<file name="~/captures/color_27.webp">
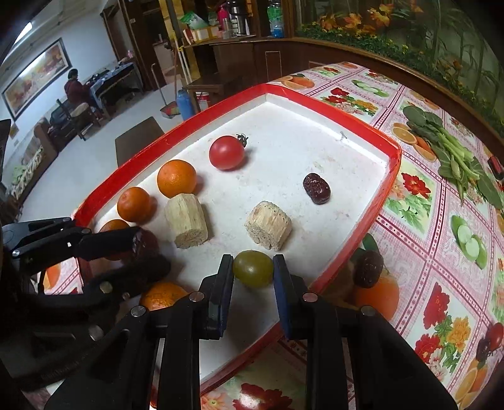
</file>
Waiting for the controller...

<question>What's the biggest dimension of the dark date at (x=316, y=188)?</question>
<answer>27 millimetres or so.</answer>
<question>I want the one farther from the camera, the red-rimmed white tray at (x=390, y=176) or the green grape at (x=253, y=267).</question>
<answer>The red-rimmed white tray is further.</answer>
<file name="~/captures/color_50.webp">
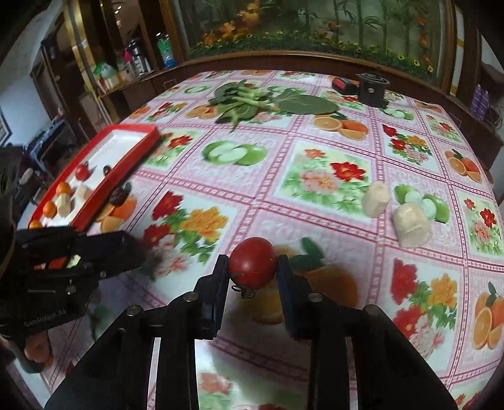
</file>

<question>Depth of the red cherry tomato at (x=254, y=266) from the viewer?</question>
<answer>Close to 103 millimetres.</answer>
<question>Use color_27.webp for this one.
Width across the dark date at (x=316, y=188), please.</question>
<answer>It's about 18 millimetres across.</answer>
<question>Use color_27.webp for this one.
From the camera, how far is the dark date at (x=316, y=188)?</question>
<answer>The camera is 145 millimetres from the dark date at (x=316, y=188).</answer>
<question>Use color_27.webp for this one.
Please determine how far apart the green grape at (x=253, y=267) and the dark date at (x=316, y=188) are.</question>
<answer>80 millimetres or so.</answer>
